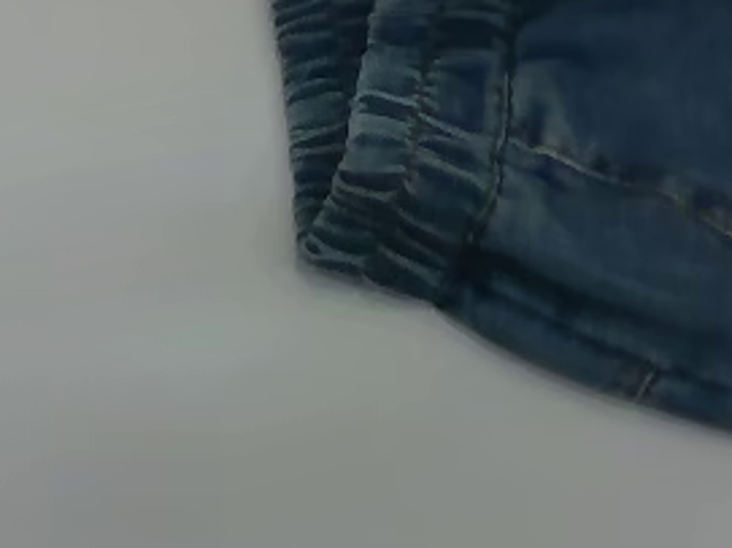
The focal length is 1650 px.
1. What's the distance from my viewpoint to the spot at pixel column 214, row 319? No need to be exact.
The spot at pixel column 214, row 319 sits about 0.45 m away.
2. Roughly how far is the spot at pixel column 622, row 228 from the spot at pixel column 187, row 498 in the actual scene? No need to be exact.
Straight line: 0.14 m.
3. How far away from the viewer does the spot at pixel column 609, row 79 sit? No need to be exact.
It's roughly 0.47 m from the lens.
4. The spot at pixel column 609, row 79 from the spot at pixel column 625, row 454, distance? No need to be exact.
0.11 m or so.
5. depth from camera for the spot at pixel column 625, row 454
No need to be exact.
Approximately 0.43 m.
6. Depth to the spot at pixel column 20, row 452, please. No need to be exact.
It's roughly 0.43 m from the lens.
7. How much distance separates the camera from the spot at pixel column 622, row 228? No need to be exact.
I'd say 0.45 m.
